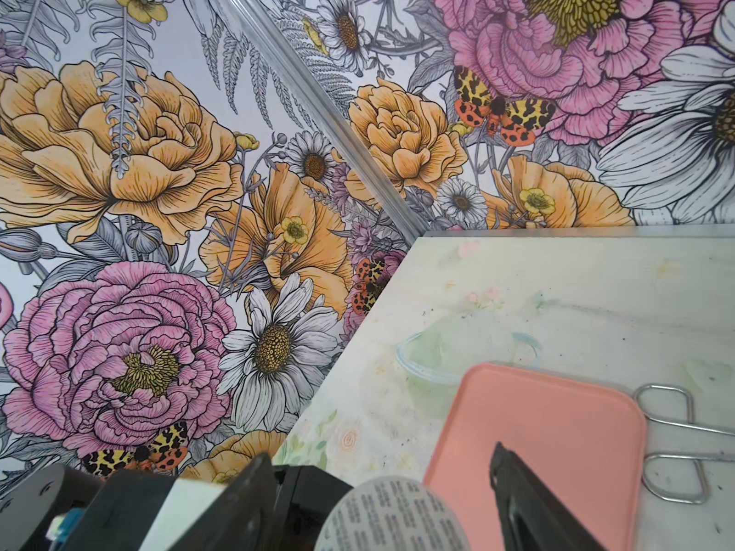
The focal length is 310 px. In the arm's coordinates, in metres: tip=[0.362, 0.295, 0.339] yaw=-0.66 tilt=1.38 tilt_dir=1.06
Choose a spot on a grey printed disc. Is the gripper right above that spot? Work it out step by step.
Grey printed disc: pixel (391, 515)
Where the gripper would land: (421, 484)
Gap right in the image ~ -0.008 m
Gap up in the image ~ -0.009 m
Image right, in the arm's axes = (cos(yaw), sin(yaw)) = (cos(-0.66), sin(-0.66)) = (0.790, -0.613)
Image up, in the arm's axes = (-sin(yaw), cos(yaw)) = (0.613, 0.790)
Move = gap right * image right + gap up * image up = -0.008 * (0.790, -0.613) + (-0.009) * (0.613, 0.790) = (-0.012, -0.002) m
Target = tip + move = (0.362, 0.295) + (-0.012, -0.002) = (0.350, 0.293) m
Length of the move = sqrt((-0.012)**2 + (-0.002)**2) = 0.012 m
Lined up (within 0.02 m)? 0.012 < 0.02, so yes
